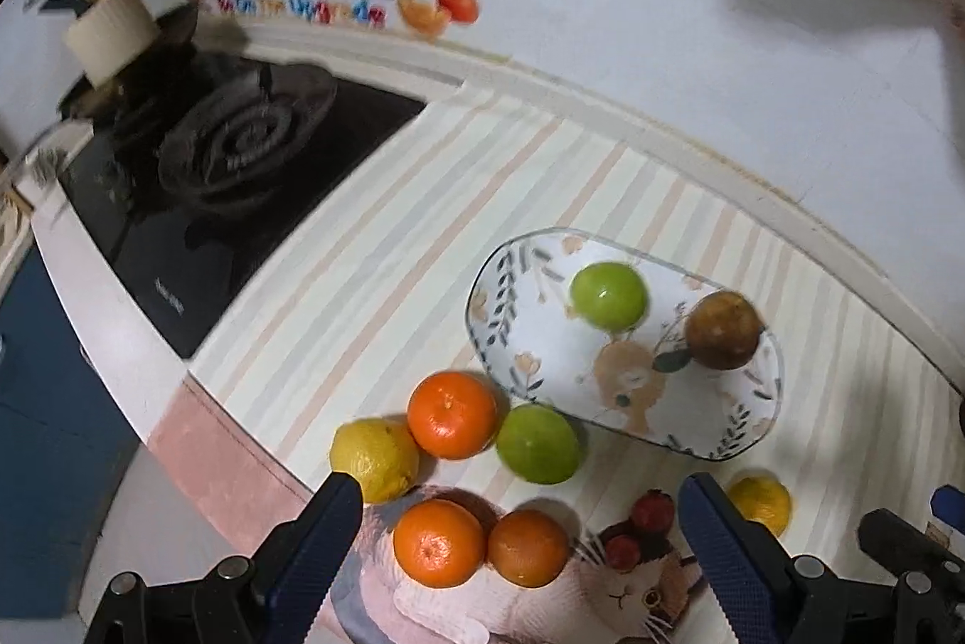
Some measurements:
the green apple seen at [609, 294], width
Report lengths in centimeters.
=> 6.2 centimeters
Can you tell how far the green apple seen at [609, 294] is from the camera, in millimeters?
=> 318 millimeters
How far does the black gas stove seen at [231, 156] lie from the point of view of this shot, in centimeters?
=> 39.9 centimeters
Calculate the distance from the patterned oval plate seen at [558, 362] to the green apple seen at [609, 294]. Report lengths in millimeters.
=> 69 millimeters
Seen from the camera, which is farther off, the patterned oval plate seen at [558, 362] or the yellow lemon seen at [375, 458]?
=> The patterned oval plate
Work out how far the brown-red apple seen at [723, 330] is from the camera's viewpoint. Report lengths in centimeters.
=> 30.8 centimeters
